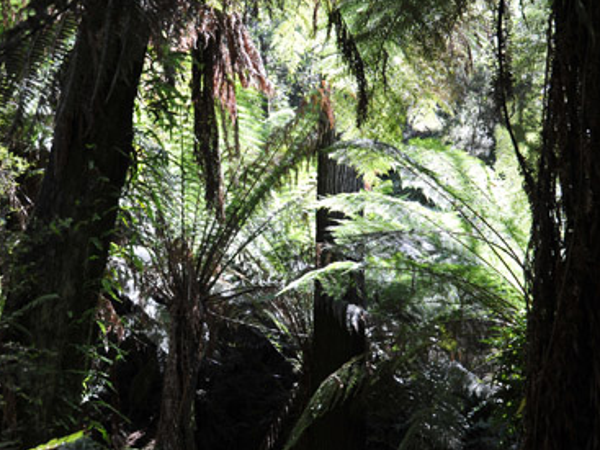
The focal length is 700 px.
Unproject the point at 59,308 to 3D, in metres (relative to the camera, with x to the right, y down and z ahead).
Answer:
(-0.91, 0.31, 2.65)

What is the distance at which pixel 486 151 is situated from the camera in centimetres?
1237

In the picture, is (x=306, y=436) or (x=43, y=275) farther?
(x=306, y=436)

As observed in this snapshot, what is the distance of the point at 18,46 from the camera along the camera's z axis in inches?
75.8

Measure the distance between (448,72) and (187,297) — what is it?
6.50 ft

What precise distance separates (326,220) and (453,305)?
3.46 ft

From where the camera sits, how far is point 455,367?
182 inches

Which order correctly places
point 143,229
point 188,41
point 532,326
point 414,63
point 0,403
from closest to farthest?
point 532,326 < point 0,403 < point 188,41 < point 414,63 < point 143,229

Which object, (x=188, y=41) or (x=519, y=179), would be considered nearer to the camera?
(x=188, y=41)

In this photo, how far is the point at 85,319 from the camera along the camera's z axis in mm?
2726

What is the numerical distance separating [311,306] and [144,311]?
1279 millimetres

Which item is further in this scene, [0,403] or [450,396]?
[450,396]

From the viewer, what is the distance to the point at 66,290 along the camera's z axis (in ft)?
8.76

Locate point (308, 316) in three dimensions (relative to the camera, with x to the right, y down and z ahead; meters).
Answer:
(0.06, 0.70, 5.43)

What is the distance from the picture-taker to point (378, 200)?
14.4 feet

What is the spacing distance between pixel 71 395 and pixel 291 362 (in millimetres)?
3775

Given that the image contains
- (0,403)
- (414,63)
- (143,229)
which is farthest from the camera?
(143,229)

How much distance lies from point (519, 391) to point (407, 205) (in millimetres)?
1463

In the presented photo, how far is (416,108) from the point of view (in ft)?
13.9

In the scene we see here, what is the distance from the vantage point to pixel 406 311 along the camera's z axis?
210 inches

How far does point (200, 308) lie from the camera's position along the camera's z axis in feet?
13.9

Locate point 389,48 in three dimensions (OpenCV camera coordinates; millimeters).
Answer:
(413, -812, 3213)

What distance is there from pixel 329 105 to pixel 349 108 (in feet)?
0.68
